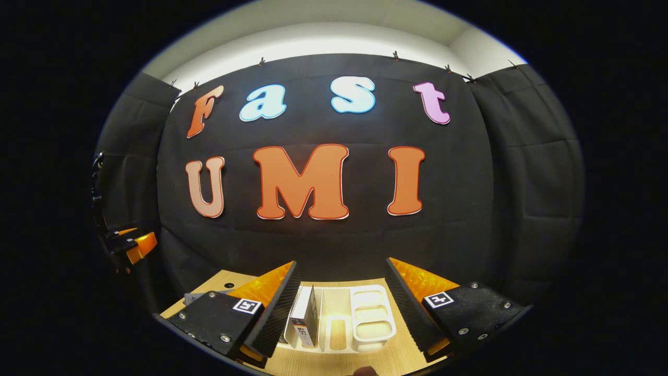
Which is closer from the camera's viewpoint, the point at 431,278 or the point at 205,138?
the point at 431,278

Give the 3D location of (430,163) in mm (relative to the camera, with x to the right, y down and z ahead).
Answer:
(418, -141, 636)

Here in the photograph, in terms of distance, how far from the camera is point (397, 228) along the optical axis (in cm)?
67.5

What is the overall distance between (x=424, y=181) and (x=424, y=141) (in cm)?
20.1

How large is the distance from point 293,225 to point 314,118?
1.670 ft

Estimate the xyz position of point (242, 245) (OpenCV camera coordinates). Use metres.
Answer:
(-0.446, 0.290, 0.681)

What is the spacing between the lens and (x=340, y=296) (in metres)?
0.412

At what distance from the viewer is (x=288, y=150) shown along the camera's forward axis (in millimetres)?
630

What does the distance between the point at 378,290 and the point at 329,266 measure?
13.67 inches

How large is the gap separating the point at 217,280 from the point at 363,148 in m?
1.072

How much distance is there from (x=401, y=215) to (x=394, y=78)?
0.744m

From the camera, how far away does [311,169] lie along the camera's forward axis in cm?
63.5

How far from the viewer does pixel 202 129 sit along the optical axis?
0.599 m

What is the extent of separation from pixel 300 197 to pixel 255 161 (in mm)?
262

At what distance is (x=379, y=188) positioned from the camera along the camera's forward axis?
65.1cm

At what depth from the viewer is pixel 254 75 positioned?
1.982 ft

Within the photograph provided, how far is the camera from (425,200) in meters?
0.657

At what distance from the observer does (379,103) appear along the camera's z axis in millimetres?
607

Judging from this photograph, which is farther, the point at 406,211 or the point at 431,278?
the point at 406,211

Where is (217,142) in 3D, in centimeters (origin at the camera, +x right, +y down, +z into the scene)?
(-55.7, -26.7, 61.1)

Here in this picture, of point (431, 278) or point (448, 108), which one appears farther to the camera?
point (448, 108)
